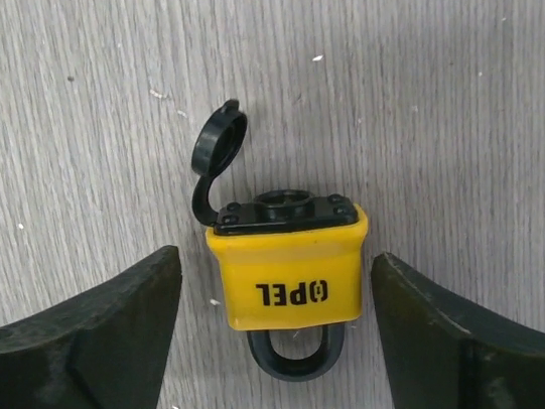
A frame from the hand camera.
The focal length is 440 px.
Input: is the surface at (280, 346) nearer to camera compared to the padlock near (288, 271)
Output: No
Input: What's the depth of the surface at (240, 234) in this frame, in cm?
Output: 12.6
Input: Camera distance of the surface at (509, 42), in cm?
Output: 14.0
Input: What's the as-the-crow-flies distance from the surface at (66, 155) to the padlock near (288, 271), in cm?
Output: 9.3
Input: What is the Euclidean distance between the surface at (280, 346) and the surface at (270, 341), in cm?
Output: 1.7
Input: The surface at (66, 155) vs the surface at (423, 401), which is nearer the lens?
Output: surface at (423, 401)
